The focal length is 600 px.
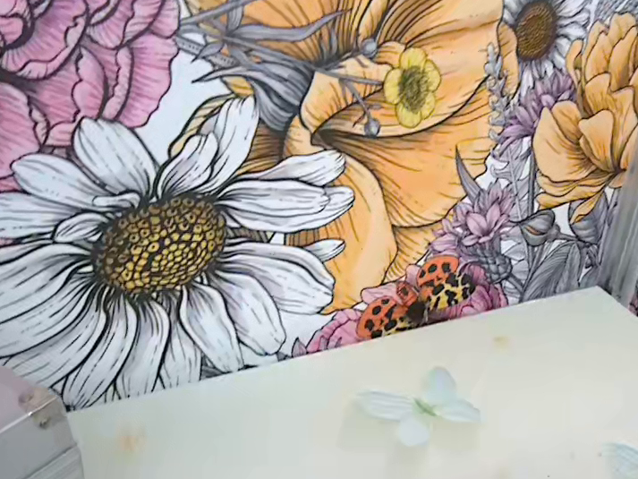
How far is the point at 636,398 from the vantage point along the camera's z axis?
56.4 cm

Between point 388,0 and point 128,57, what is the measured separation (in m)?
0.20

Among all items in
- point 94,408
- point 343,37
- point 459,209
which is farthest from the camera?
point 459,209

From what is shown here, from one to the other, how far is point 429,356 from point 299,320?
0.14 meters

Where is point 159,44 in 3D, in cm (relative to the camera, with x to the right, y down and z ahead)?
(-10.3, -12.6, 50.1)

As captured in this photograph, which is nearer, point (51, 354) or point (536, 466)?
point (536, 466)

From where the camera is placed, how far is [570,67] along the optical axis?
0.63 metres

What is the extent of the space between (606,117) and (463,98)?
207 mm

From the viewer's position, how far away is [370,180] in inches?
23.72

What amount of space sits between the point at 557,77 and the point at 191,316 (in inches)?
17.05

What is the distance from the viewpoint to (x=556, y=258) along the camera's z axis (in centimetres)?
74.6

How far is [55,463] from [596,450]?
1.389 feet

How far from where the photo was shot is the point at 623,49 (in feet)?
2.12

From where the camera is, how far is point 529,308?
71.6 centimetres

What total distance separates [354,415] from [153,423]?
169 mm

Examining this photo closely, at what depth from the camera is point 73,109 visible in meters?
0.50

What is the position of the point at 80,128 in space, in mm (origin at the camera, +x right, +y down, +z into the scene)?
(-158, -69, 507)

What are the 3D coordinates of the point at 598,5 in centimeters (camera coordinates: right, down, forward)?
(29.2, -23.0, 61.1)

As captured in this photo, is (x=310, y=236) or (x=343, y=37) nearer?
(x=343, y=37)

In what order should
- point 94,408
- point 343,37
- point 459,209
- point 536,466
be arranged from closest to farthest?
point 536,466 < point 343,37 < point 94,408 < point 459,209

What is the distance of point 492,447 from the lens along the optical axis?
1.691ft

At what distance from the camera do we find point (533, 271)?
740 mm
